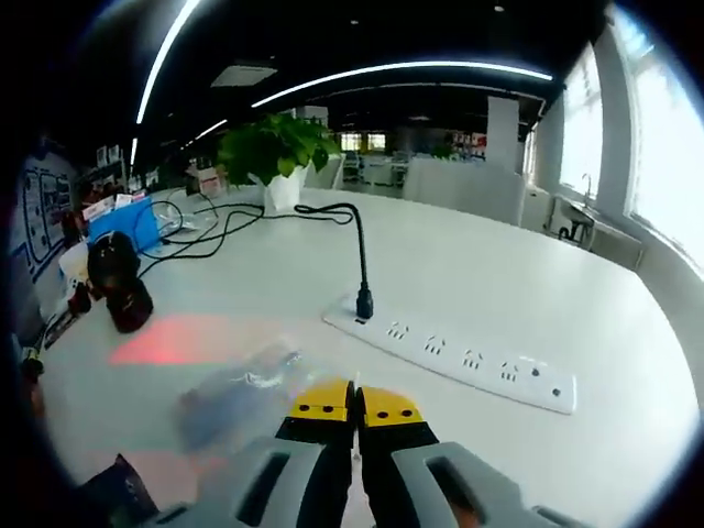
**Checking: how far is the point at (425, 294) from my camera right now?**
Maybe 11.8 inches.

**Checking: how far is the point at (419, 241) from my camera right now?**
Maybe 17.9 inches.

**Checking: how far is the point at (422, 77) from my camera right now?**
Maybe 121.9 inches.

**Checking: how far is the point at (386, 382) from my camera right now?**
Maybe 7.3 inches.

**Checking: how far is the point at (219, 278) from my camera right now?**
Maybe 12.7 inches.

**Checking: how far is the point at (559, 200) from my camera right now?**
Maybe 58.3 inches.

